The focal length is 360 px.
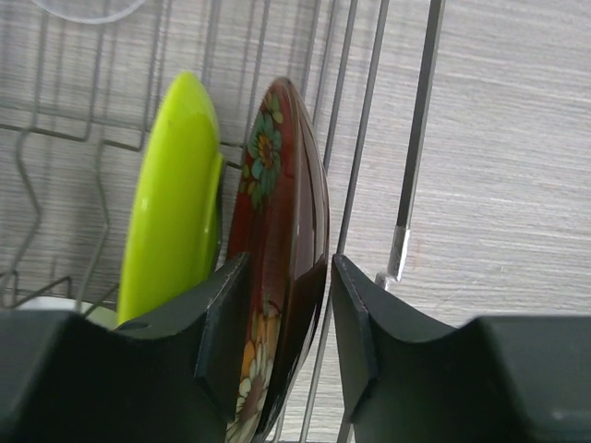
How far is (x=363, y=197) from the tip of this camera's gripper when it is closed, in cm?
12.3

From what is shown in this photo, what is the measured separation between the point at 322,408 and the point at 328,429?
0.060 ft

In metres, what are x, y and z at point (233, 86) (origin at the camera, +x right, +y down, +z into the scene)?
(-0.042, -0.088, 0.236)

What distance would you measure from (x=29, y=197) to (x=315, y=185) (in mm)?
199

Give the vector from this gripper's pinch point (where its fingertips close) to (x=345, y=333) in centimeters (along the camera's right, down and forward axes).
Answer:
(1.7, 1.5, -4.4)

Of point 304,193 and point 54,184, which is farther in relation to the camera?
point 54,184

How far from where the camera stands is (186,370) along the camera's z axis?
63 mm

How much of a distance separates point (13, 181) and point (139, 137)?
83mm

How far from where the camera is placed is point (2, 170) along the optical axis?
0.22 meters

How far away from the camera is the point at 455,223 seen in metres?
0.27

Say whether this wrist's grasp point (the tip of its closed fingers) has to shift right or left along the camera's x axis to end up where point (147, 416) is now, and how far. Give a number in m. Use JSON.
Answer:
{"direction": "left", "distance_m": 0.020}

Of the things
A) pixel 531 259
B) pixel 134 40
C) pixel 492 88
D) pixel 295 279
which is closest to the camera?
pixel 295 279

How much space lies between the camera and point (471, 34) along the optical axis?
0.25m

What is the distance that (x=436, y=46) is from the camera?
0.823ft

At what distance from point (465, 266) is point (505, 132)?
0.340 ft

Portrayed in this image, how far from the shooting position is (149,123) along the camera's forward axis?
233 millimetres

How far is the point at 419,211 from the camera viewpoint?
0.863 ft

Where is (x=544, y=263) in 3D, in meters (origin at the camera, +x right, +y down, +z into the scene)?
(0.195, 0.033, 0.282)

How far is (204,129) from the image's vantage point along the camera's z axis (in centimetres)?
16.3

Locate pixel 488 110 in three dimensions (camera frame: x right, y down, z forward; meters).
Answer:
(0.140, -0.081, 0.261)

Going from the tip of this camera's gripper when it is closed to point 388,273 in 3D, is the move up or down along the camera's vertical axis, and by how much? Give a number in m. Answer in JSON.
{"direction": "down", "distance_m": 0.021}

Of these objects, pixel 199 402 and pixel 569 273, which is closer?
pixel 199 402

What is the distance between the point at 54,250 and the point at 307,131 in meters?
0.19

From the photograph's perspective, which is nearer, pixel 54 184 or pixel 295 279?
pixel 295 279

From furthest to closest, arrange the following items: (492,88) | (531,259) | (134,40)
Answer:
(531,259) → (492,88) → (134,40)

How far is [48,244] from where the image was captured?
0.23 metres

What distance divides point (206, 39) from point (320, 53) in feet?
0.25
